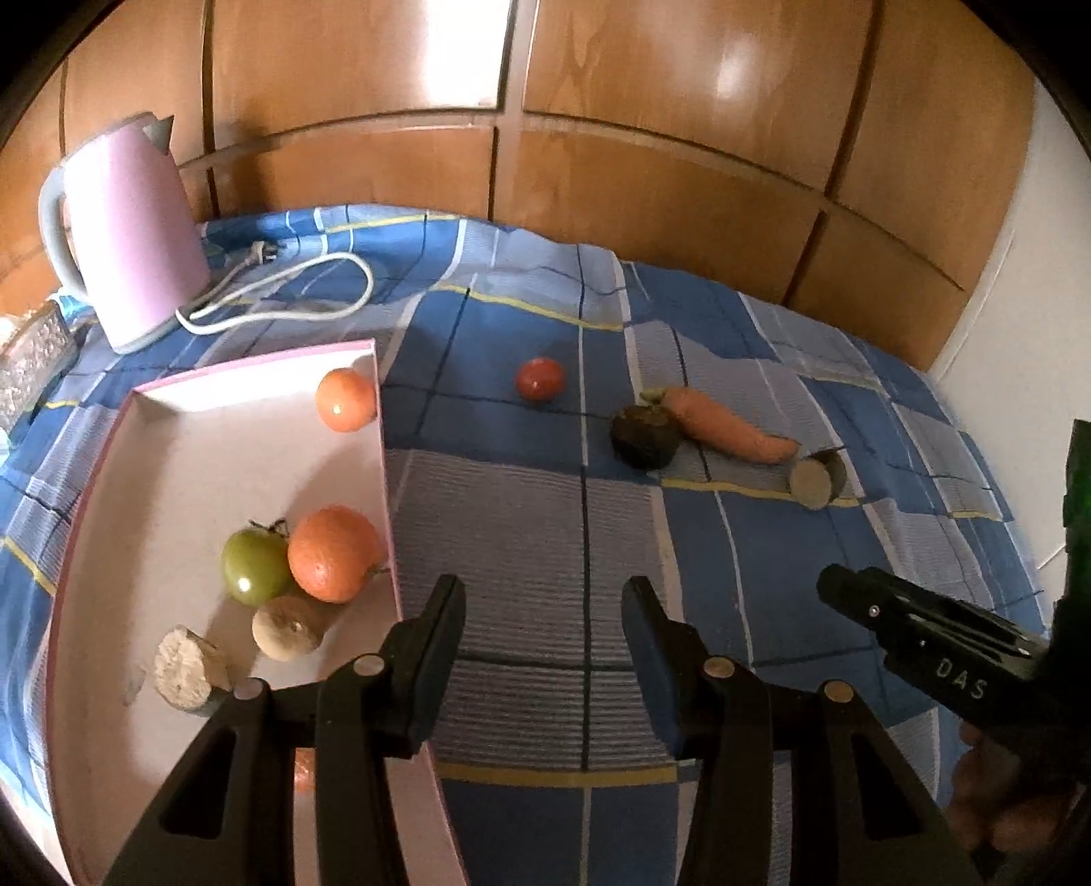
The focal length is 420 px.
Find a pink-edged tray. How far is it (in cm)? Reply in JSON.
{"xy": [205, 382], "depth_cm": 19.7}
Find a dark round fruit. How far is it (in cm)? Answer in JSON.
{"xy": [645, 437], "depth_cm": 22.6}
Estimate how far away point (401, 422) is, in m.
0.229
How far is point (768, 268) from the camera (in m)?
0.423
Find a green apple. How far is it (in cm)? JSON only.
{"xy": [254, 568], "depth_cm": 13.1}
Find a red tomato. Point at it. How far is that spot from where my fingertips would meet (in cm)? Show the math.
Where the fingertips would meet: pixel (540, 584), depth ≈ 13.1 cm
Red tomato: pixel (541, 379), depth ≈ 24.9 cm
Forward = object depth - fingertip depth = 24.9 - 13.1 = 11.8 cm
Right of the fingertips ≈ 0.0 cm
Down from the fingertips ≈ -9.2 cm
Distance = √(forward² + right² + down²) = √(11.8² + 0.0² + (-9.2)²) = 15.0 cm
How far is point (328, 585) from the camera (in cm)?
13.4
